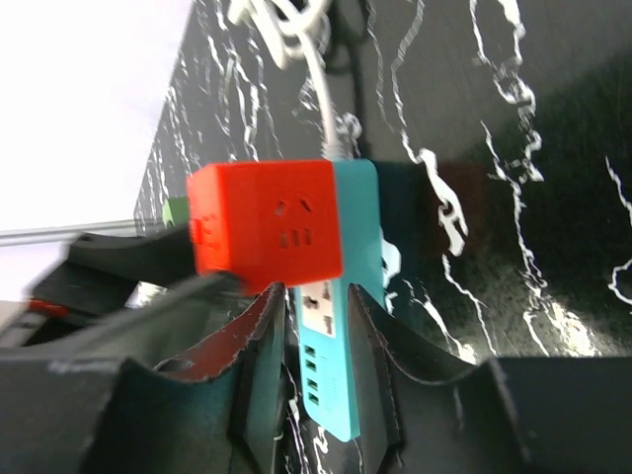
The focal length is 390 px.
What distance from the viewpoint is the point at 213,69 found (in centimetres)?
40.6

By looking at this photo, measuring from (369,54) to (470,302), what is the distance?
0.140 metres

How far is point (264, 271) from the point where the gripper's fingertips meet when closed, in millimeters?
32

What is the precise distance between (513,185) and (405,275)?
0.246 feet

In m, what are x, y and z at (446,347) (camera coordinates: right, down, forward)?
(0.062, 0.051, 0.187)

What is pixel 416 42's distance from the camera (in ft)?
0.601

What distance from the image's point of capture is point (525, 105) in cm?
14.4

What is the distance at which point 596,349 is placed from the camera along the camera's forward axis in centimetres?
13.3

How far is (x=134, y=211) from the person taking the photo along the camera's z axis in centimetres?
96.4

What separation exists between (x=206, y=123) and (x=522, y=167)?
37.6 centimetres

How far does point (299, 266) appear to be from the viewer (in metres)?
0.181

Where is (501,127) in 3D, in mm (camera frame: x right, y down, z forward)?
(72, -45, 153)

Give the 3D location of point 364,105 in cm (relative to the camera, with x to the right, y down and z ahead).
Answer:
(2.5, -7.7, 21.8)

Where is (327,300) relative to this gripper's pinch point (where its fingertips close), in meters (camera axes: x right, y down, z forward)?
(0.006, 0.013, 0.065)

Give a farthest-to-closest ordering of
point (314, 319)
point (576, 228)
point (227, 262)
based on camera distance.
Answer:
point (314, 319), point (227, 262), point (576, 228)

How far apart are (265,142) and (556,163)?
0.235 m

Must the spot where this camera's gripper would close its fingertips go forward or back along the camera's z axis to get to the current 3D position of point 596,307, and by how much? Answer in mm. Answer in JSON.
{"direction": "back", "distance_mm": 18}

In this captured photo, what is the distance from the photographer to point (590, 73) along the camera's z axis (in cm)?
12.6

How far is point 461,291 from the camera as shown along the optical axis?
0.177 m

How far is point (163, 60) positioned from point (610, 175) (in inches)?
21.56

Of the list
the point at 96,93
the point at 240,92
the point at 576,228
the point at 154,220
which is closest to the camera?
the point at 576,228

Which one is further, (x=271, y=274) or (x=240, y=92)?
(x=240, y=92)

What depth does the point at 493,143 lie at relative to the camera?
157mm

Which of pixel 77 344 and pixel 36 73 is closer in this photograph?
pixel 77 344

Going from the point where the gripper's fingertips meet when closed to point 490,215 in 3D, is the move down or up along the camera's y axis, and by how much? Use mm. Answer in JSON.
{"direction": "up", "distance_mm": 30}

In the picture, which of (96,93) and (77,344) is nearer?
(77,344)

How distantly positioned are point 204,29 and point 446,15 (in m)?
0.333
